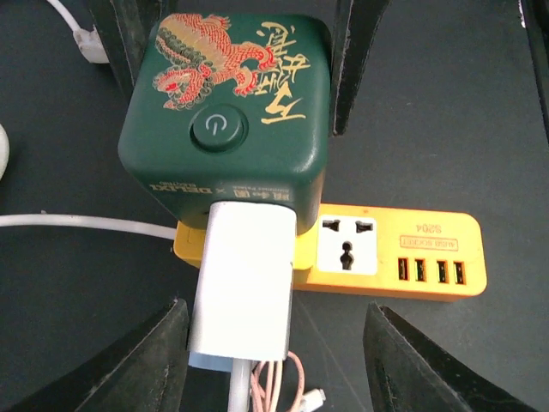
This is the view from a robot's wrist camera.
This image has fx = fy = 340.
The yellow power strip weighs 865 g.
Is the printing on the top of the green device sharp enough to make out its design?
Yes, the red and gold design on top is reasonably clear.
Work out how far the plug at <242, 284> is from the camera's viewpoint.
8.9 centimetres
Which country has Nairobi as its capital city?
Nairobi is the capital of Kenya.
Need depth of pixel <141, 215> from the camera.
23.7 centimetres
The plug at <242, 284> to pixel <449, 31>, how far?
30.6 centimetres
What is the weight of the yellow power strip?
The yellow power strip weighs 865 g.
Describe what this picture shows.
A dark green device with a dragon design and a power button sits between dark gripper parts, with a white block-shaped object in front of it and a yellow power strip and cables on a dark surface.
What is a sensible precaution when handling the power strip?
Keep it dry and use dry hands.
